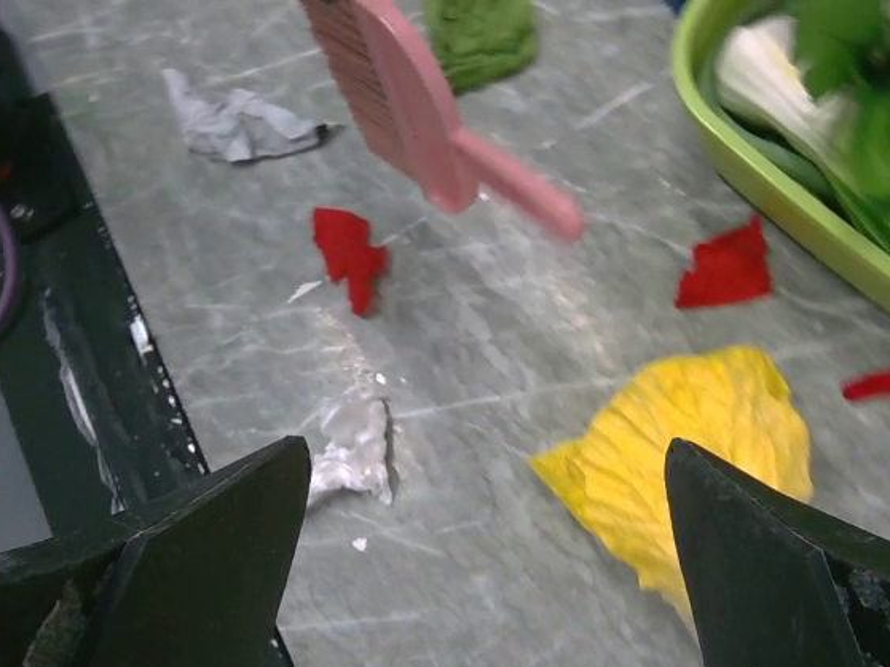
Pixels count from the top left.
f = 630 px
Please indicate whether the red scrap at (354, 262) is to the left or right of the robot's gripper in the image. Format: JSON
Answer:
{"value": "left"}
Is the gripper's fingertip position short of the pink dustpan after moving 5 in forward? Format: JSON
Answer:
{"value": true}
Along the image's horizontal axis, which side of the pink dustpan do the jaws fall on? Format: JSON
Answer:
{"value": "right"}
What depth direction, closer to the camera or farther from it, takes the red scrap to the pink dustpan? Format: JSON
Answer:
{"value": "closer"}
